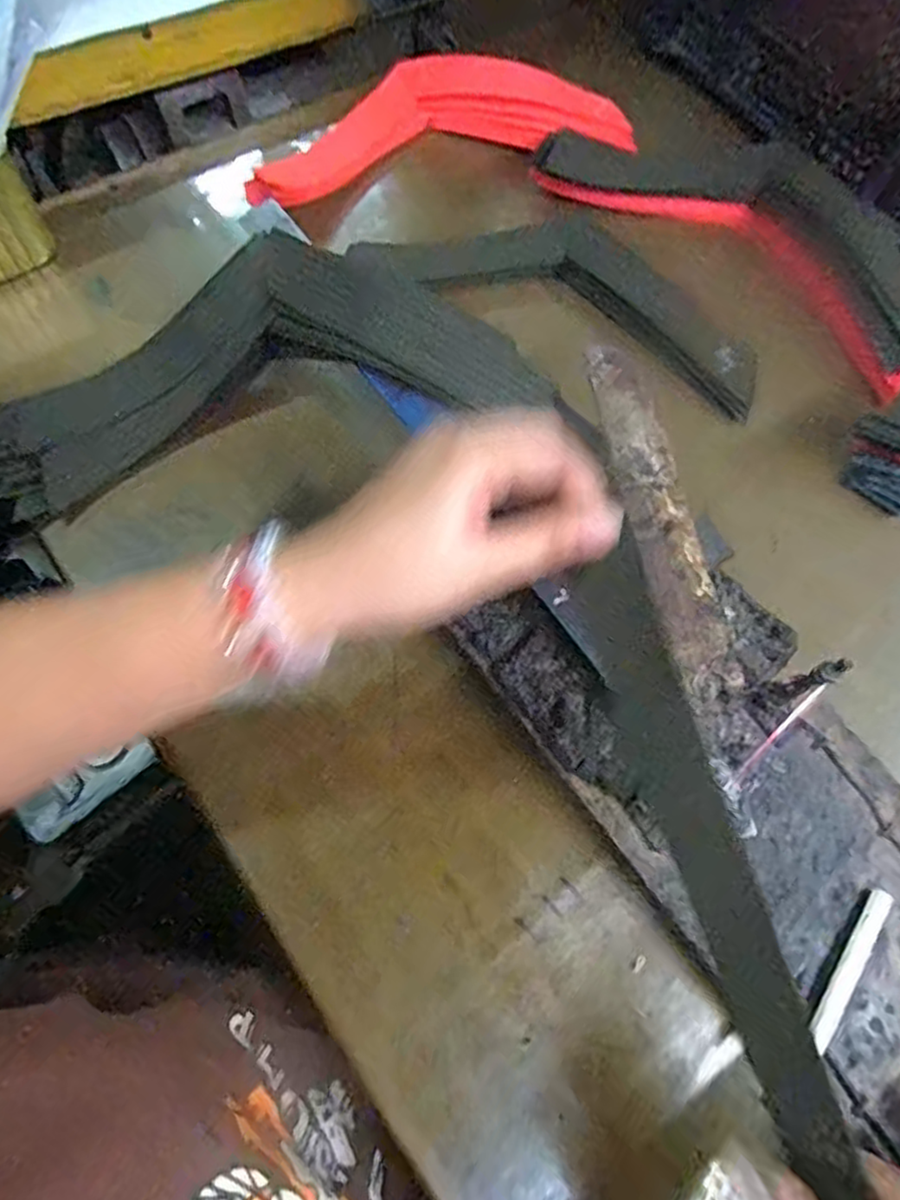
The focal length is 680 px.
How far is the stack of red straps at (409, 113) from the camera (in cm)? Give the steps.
Endpoints: (244, 189), (632, 125)
Physical size ≈ 30.6 cm
Size in pixels = √((632 - 244)² + (189 - 125)²) = 393 px
Depth = focal length × physical size / size in pixels = 680 × 30.6 / 393 = 52.9 cm
